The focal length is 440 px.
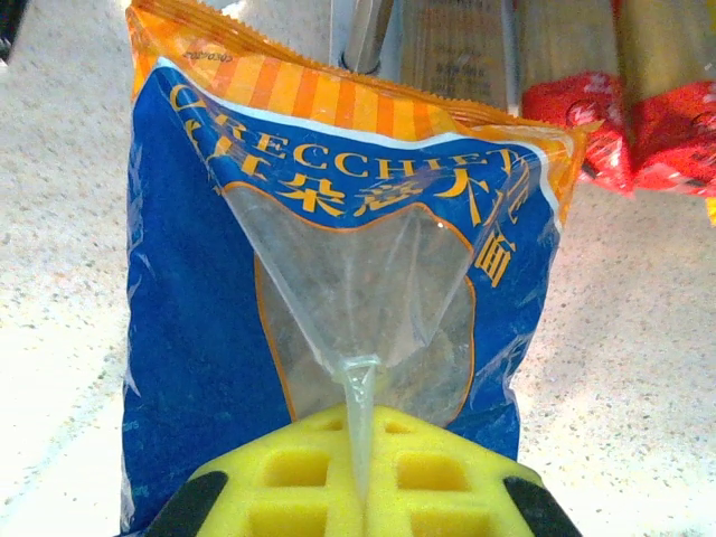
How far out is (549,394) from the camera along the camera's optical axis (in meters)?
0.34

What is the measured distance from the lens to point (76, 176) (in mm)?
322

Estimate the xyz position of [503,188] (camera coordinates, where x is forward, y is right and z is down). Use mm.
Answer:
(129, 43, -24)

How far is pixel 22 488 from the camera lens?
27.2cm

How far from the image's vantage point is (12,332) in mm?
291

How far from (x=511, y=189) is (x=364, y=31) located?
190 millimetres

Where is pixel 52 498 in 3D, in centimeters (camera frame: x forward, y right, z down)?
(27.3, -19.4, 14.6)

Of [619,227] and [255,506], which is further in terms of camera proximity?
[619,227]

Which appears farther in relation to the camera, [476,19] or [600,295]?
[600,295]

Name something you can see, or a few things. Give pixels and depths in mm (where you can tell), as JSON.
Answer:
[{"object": "speckled bench", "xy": [627, 370], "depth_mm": 359}, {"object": "blue-and-orange bag", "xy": [213, 335]}]

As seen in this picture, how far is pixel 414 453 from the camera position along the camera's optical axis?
69 mm

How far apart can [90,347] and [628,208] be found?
457 millimetres

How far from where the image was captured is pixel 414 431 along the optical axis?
0.250 ft

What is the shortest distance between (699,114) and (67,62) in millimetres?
464

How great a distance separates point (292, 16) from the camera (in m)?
0.38

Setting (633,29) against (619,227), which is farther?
(619,227)

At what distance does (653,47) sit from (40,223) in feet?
1.50

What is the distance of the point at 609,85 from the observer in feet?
0.94
